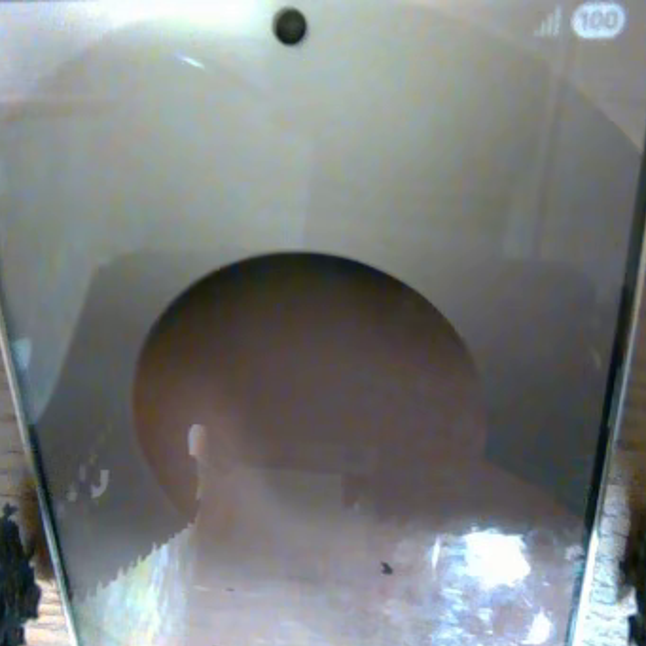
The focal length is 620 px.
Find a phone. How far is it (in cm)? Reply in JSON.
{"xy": [313, 192], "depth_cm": 7.2}
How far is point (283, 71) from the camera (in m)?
0.07
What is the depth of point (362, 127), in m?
0.07
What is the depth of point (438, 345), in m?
0.08
